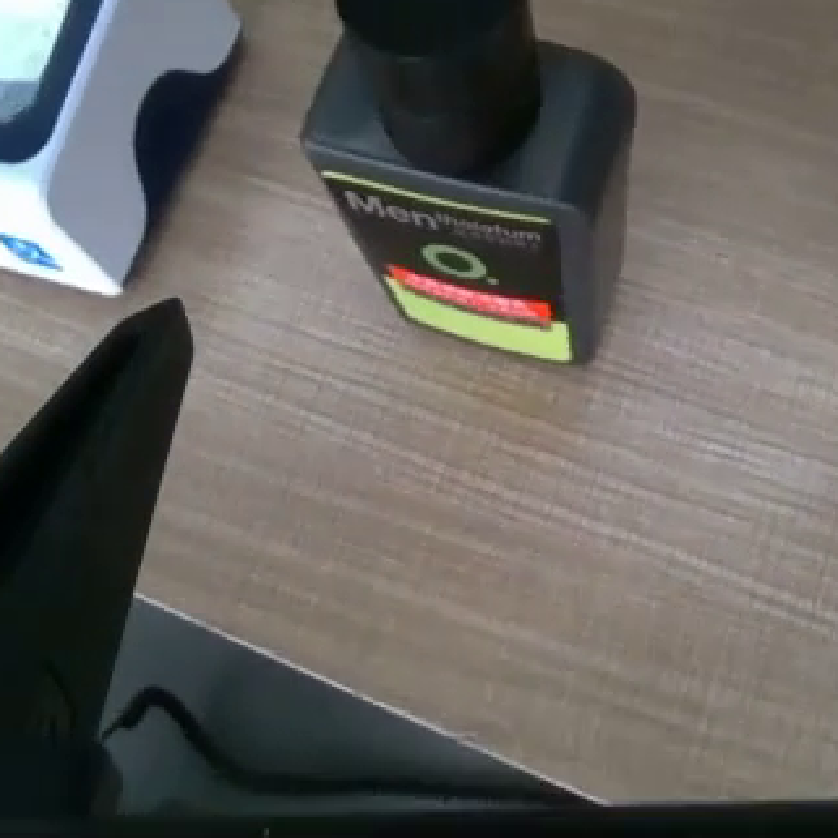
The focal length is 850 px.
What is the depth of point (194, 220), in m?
0.30
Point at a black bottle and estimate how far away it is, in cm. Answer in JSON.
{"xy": [465, 137], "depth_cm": 15.7}
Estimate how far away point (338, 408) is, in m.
0.27
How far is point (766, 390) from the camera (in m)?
0.26
